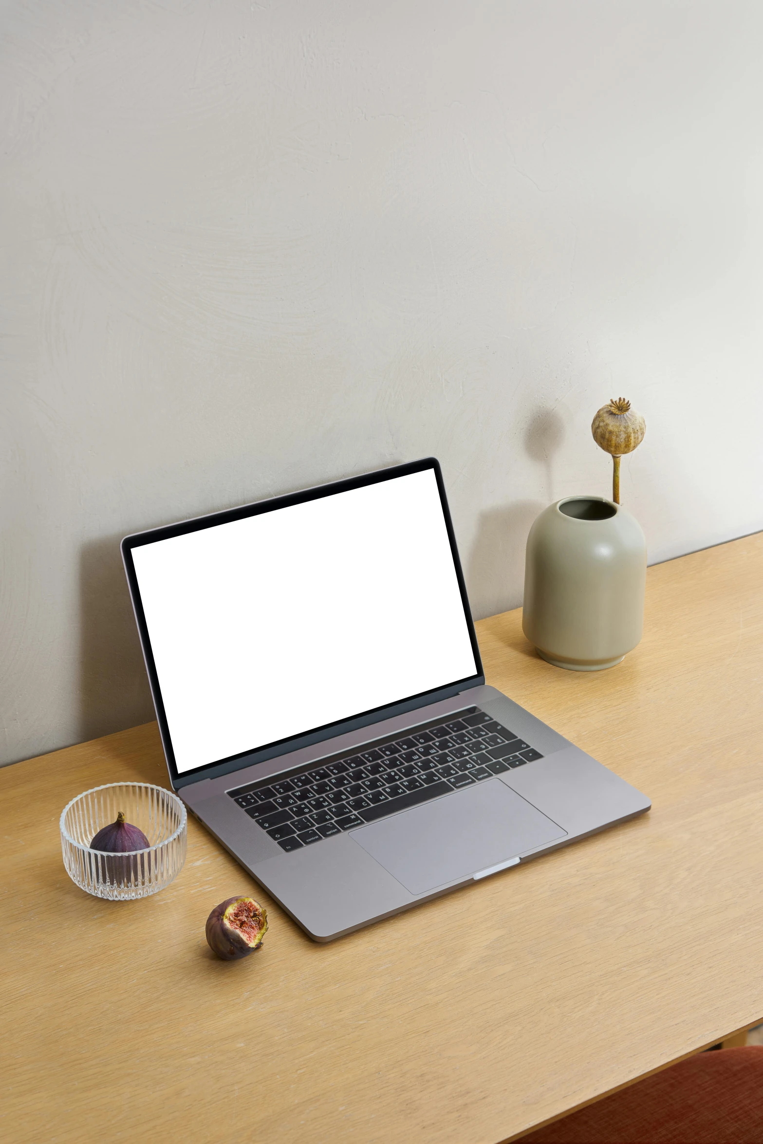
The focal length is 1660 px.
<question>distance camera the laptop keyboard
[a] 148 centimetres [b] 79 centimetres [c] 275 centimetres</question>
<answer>[a]</answer>
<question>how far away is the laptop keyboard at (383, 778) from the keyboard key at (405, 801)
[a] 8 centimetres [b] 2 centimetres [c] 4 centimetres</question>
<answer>[c]</answer>
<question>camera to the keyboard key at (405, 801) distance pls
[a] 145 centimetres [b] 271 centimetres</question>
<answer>[a]</answer>
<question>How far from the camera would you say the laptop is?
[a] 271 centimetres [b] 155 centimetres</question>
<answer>[b]</answer>
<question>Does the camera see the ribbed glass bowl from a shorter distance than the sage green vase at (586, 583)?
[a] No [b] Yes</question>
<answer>[b]</answer>
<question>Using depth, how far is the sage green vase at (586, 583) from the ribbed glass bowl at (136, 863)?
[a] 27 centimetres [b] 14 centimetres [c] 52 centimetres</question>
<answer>[c]</answer>
